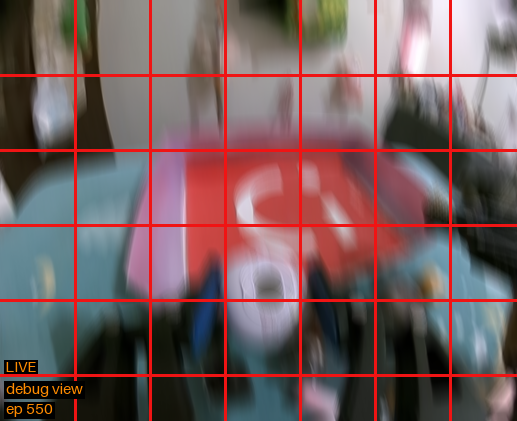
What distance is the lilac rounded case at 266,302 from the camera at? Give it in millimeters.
about 92 mm

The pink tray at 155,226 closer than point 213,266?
no

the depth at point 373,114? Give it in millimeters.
about 1195 mm

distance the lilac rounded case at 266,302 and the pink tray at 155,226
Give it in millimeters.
about 132 mm

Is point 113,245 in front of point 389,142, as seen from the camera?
yes

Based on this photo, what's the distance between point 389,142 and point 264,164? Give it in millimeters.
about 1362 mm

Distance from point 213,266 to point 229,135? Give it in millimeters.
about 225 mm

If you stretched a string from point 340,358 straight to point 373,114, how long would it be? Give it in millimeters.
about 1490 mm

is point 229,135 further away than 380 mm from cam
no

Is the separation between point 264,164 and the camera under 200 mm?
no

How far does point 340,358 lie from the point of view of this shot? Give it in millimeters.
about 137 mm

